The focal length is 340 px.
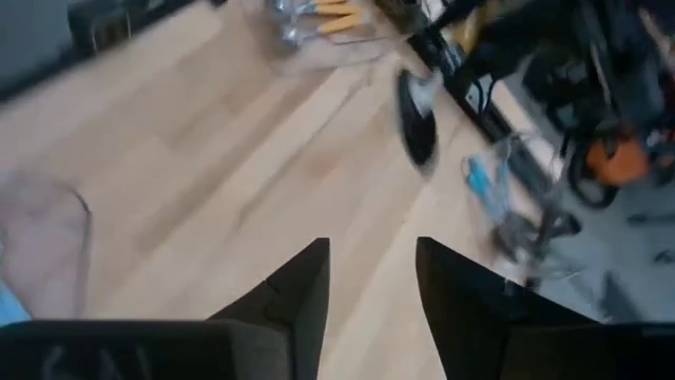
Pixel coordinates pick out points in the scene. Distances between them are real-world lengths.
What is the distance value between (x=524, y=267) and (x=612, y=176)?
298.6cm

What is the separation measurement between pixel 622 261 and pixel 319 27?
11.711 ft

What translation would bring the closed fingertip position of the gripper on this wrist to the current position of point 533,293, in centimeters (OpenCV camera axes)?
(2.8, 0.2, -4.2)

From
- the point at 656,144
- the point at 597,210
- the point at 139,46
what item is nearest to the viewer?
the point at 139,46

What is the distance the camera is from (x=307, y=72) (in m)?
0.51

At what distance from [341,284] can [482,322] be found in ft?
1.31

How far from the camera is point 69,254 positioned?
311 millimetres

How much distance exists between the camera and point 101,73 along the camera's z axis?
0.36 meters

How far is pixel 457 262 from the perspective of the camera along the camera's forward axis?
0.09 m

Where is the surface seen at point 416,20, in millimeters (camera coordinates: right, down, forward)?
(144, -323, 635)

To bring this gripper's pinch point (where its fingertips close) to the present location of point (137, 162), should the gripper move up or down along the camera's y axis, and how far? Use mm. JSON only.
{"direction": "up", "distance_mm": 51}

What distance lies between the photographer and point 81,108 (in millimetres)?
345

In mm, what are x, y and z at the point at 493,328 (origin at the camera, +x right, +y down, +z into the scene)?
(28, 25, 62)

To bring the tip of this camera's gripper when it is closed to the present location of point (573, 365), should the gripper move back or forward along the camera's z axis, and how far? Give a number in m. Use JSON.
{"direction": "back", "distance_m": 0.065}

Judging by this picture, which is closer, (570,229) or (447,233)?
(447,233)

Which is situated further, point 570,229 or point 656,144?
point 656,144

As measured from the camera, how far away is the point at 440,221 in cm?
58.1

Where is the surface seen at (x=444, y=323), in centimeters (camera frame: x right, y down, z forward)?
(2.6, 3.2, 8.4)

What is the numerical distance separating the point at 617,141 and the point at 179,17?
134.27 inches

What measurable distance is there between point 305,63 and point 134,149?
0.877 ft

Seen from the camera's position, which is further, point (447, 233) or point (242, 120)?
point (447, 233)

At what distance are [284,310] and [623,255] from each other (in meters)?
3.89

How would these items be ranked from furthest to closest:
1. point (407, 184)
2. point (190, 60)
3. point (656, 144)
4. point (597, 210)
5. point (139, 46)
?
point (597, 210) > point (656, 144) > point (407, 184) > point (190, 60) > point (139, 46)

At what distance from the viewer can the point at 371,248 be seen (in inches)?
19.36

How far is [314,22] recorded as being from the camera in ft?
1.74

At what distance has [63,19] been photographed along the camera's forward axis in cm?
35.5

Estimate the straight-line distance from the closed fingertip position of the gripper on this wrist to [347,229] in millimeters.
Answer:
370
